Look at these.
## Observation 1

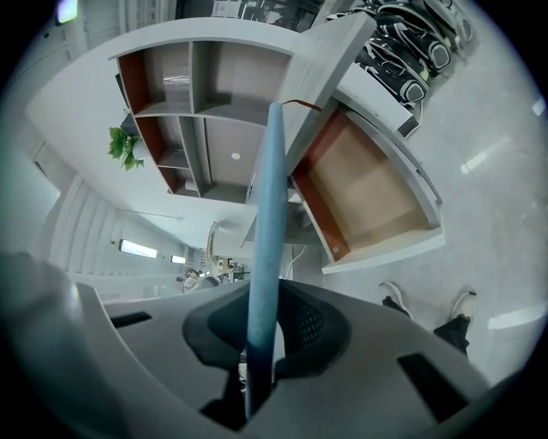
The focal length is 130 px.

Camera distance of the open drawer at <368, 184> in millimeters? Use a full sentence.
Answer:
The camera is separated from the open drawer at <368, 184> by 193 mm.
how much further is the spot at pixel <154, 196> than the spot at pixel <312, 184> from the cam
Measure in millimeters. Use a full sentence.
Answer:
The distance from the camera to the spot at pixel <154, 196> minus the distance to the spot at pixel <312, 184> comes out to 782 mm.
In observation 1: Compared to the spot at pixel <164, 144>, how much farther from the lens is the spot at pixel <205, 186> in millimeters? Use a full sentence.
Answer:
Taking the spot at pixel <164, 144> as the reference, the spot at pixel <205, 186> is farther away by 354 mm.
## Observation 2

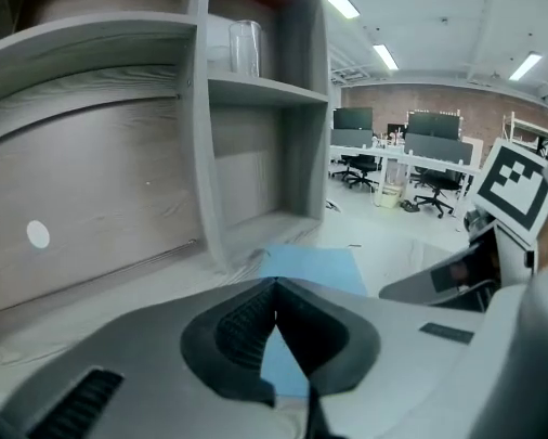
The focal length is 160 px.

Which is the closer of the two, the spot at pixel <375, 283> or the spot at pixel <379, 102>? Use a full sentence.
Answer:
Measured from the camera, the closer of the spot at pixel <375, 283> and the spot at pixel <379, 102> is the spot at pixel <375, 283>.
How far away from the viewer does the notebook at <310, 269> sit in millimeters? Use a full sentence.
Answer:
The range from the camera to the notebook at <310, 269> is 261 mm.
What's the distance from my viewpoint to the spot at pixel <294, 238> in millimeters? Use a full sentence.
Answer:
The range from the camera to the spot at pixel <294, 238> is 339 mm.
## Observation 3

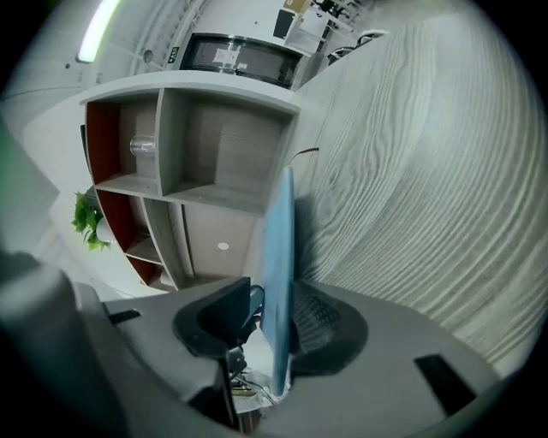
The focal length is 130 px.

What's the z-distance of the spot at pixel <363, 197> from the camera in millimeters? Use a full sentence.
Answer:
Seen from the camera, the spot at pixel <363, 197> lies at a depth of 72 mm.
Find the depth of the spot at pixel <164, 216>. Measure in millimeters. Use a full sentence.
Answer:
The spot at pixel <164, 216> has a depth from the camera of 382 mm.
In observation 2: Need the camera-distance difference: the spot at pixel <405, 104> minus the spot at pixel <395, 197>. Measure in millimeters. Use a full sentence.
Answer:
The spot at pixel <405, 104> is more remote from the camera than the spot at pixel <395, 197> by 1177 mm.
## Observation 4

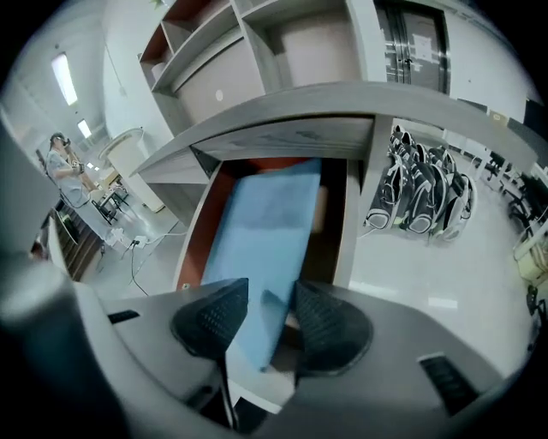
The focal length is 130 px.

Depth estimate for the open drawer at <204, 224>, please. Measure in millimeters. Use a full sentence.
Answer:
Along the camera's viewing axis, the open drawer at <204, 224> is 173 mm out.
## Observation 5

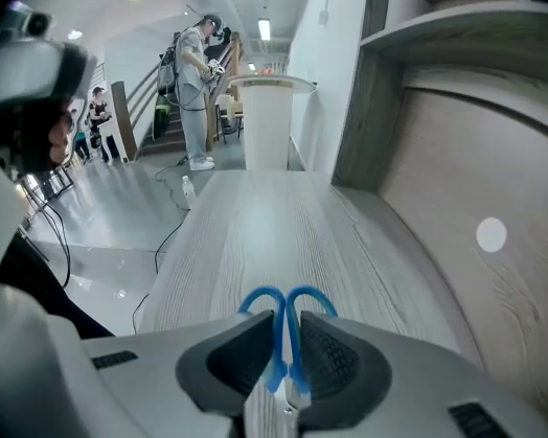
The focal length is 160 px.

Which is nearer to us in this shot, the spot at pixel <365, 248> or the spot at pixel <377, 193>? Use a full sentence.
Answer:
Of the spot at pixel <365, 248> and the spot at pixel <377, 193>, the one in front from the camera's view is the spot at pixel <365, 248>.
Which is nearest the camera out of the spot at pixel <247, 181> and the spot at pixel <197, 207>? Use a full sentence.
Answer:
Between the spot at pixel <247, 181> and the spot at pixel <197, 207>, the one that comes first in depth is the spot at pixel <197, 207>.
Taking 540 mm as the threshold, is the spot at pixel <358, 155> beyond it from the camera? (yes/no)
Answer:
No
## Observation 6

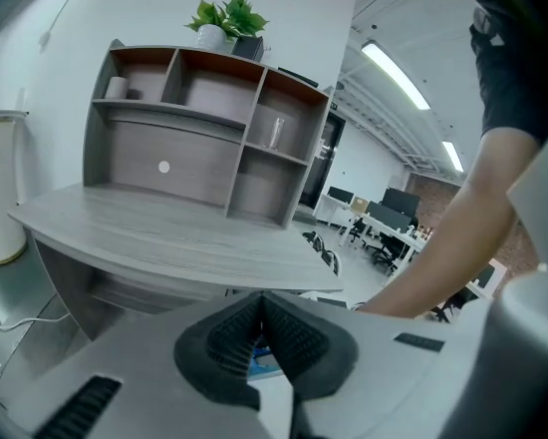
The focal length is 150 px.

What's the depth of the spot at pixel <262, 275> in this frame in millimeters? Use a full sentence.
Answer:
The distance from the camera to the spot at pixel <262, 275> is 312 mm.
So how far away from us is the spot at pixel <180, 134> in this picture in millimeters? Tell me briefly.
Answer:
The depth of the spot at pixel <180, 134> is 485 mm.
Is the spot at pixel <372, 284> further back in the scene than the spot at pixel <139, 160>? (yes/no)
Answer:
Yes
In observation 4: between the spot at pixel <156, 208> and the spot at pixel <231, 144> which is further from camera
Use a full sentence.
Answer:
Given the spot at pixel <156, 208> and the spot at pixel <231, 144>, the farther one from the lens is the spot at pixel <156, 208>.
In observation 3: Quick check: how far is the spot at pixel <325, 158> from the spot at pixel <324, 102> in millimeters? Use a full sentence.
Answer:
From the spot at pixel <325, 158> to the spot at pixel <324, 102> it is 91 mm.
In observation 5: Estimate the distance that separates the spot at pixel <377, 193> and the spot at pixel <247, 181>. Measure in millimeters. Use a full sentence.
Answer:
The actual distance between the spot at pixel <377, 193> and the spot at pixel <247, 181> is close to 352 mm.
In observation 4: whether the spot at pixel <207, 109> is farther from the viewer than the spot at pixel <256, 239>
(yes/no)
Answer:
Yes
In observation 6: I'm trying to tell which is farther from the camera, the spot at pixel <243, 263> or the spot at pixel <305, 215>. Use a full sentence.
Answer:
Of the spot at pixel <243, 263> and the spot at pixel <305, 215>, the one farther from the camera is the spot at pixel <305, 215>.
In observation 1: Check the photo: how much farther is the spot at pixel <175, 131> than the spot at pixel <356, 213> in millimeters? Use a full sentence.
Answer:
Depth-wise, the spot at pixel <175, 131> exceeds the spot at pixel <356, 213> by 283 mm.
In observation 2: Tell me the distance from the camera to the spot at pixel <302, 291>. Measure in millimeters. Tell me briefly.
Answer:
The spot at pixel <302, 291> sits 90 mm from the camera.
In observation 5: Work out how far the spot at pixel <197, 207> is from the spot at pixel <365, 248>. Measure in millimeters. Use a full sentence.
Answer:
The 3D distance between the spot at pixel <197, 207> and the spot at pixel <365, 248> comes to 326 mm.
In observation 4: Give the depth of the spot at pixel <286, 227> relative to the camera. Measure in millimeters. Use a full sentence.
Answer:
The z-distance from the camera to the spot at pixel <286, 227> is 135 mm.
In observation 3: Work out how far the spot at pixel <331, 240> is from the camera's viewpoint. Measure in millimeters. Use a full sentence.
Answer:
As far as I can tell, the spot at pixel <331, 240> is 95 mm from the camera.
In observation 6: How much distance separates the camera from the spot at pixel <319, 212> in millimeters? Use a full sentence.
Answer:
Seen from the camera, the spot at pixel <319, 212> lies at a depth of 4005 mm.
